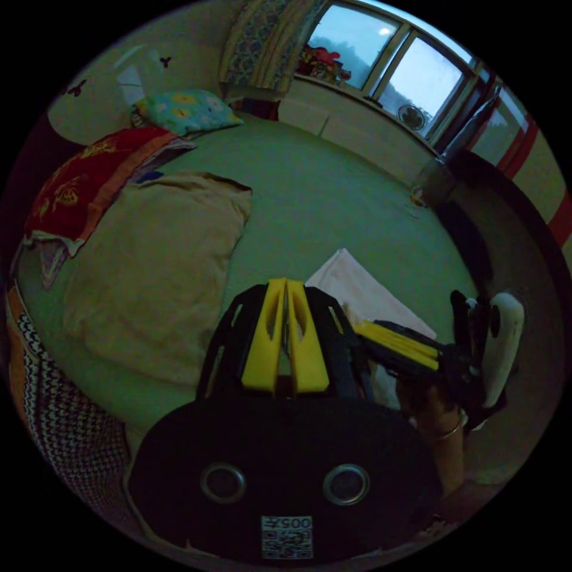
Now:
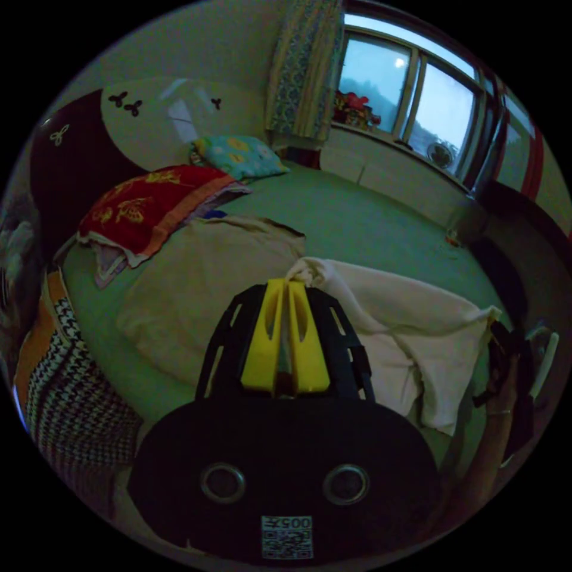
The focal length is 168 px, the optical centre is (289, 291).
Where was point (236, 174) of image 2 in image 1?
[180, 130]
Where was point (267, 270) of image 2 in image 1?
[207, 232]
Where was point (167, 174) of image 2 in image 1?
[103, 144]
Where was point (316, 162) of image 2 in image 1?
[274, 114]
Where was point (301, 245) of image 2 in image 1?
[246, 200]
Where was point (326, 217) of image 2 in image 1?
[279, 169]
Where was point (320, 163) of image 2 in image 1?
[278, 114]
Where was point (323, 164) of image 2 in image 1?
[281, 116]
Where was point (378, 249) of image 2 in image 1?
[336, 203]
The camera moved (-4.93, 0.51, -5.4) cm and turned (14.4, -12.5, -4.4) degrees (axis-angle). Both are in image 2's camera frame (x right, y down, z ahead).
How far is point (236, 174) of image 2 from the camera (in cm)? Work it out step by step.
Same point in image 1: (180, 130)
Lens distortion: too large to triangulate
Depth by eye ≈ 98.3 cm
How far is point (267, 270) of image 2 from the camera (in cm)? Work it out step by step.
Same point in image 1: (207, 232)
Lens distortion: too large to triangulate
Depth by eye ≈ 51.1 cm
